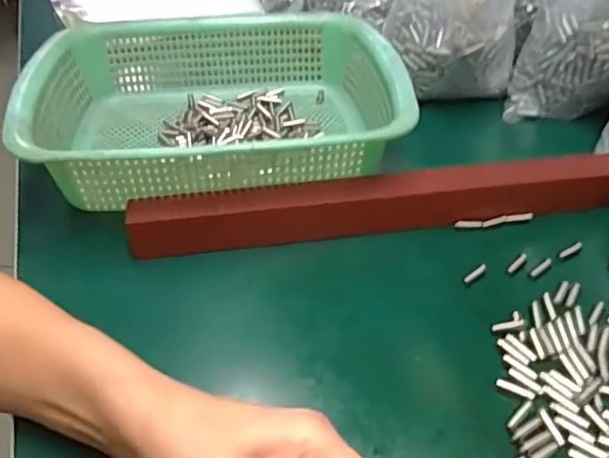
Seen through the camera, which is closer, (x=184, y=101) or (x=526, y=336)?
(x=526, y=336)

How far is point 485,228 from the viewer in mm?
421

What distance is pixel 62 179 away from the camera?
1.226 feet

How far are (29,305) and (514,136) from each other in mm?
453

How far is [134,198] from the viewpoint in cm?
38.8

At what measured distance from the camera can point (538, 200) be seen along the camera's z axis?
0.418 meters

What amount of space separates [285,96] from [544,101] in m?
0.254

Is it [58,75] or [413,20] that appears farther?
[413,20]

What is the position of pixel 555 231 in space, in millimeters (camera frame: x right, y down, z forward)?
(192, 2, 412)

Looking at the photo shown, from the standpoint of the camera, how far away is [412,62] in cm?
51.0

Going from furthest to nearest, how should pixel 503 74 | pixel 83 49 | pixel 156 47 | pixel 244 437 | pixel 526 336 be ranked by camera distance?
pixel 156 47
pixel 503 74
pixel 83 49
pixel 526 336
pixel 244 437

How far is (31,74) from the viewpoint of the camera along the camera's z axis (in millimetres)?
417

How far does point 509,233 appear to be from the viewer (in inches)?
16.39

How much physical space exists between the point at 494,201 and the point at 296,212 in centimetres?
15.4

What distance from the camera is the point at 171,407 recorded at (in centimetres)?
22.9

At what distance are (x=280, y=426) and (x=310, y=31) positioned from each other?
0.405m

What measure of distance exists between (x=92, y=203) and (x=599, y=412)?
0.354 metres

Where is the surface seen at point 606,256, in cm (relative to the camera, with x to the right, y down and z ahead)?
(22.0, 1.9, 39.4)

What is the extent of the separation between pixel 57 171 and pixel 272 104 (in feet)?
0.750

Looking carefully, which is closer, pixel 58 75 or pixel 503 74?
pixel 58 75

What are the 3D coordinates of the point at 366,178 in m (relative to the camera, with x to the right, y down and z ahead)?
(0.047, -0.038, 0.405)

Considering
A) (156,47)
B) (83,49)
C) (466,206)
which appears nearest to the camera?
(466,206)

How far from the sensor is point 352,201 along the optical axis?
38.7cm
